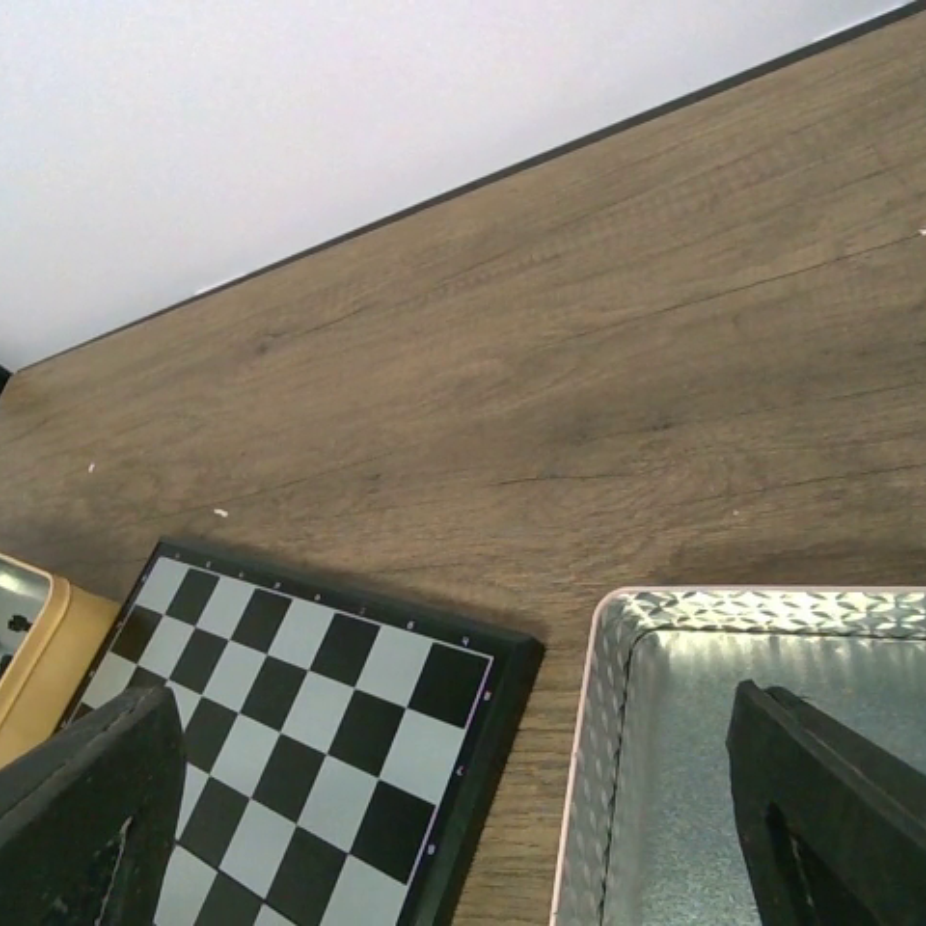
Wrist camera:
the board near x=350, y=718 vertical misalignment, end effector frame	down 7 in
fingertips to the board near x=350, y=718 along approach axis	8 in
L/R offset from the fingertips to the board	left 2 in
